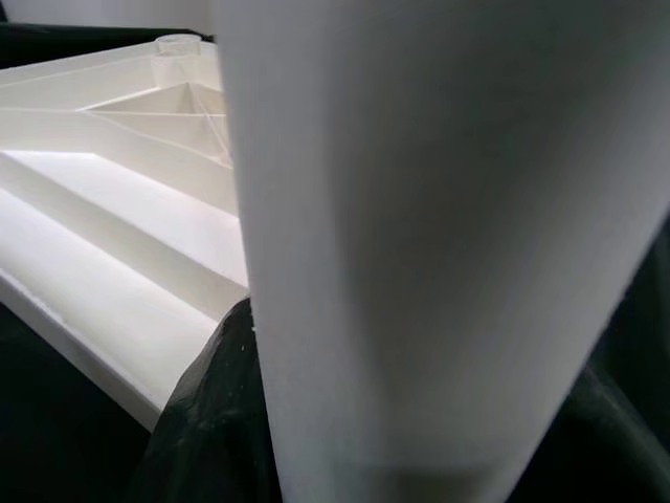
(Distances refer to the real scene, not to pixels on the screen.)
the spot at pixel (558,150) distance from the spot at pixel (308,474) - 52 mm
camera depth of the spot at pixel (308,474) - 58 mm
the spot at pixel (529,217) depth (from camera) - 48 mm
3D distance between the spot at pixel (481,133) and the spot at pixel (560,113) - 8 mm
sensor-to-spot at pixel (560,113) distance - 44 mm
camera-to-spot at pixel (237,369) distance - 62 mm
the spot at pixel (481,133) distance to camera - 45 mm
